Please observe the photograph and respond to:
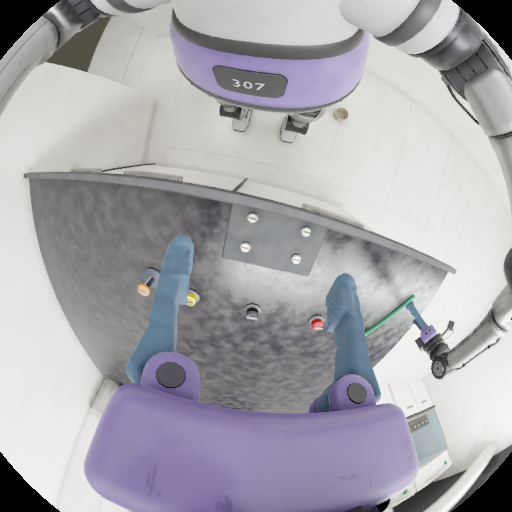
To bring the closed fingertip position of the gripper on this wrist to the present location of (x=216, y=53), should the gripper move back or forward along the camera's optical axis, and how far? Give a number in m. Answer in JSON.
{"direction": "forward", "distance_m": 0.018}

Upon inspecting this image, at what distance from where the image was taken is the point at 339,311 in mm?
102

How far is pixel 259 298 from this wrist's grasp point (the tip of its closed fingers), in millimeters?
399

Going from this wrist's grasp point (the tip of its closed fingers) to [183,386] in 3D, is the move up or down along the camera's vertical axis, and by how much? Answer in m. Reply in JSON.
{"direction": "down", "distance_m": 0.027}

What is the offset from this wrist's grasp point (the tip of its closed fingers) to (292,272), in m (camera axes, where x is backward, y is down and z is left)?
(-0.331, 0.029, -0.083)

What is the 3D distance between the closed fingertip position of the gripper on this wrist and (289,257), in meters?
0.32

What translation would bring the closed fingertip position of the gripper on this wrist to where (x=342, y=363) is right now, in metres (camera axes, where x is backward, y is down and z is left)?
(0.060, 0.040, -0.035)

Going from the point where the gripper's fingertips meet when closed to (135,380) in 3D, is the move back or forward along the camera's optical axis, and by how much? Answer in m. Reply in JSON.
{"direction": "back", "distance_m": 0.089}

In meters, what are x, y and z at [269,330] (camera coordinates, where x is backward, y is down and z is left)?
(-0.581, 0.235, -0.043)

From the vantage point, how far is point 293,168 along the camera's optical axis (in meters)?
1.26

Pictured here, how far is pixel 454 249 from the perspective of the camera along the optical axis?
1.45 m

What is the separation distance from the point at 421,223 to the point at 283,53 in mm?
1971

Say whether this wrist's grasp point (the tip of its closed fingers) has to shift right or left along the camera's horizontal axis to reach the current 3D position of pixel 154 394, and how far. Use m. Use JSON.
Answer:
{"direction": "left", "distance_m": 0.030}

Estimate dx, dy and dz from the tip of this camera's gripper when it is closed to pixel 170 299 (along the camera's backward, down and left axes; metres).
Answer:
(0.057, 0.008, 0.044)

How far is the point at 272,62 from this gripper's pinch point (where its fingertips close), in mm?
264

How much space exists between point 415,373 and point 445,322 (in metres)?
1.92

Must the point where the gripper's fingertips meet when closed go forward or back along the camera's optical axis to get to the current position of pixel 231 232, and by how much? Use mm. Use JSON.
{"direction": "forward", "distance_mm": 290}

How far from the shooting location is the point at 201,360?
0.69 m

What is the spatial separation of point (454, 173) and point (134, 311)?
8.780ft

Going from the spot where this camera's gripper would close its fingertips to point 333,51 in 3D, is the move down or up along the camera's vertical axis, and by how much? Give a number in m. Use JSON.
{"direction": "up", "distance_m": 0.266}
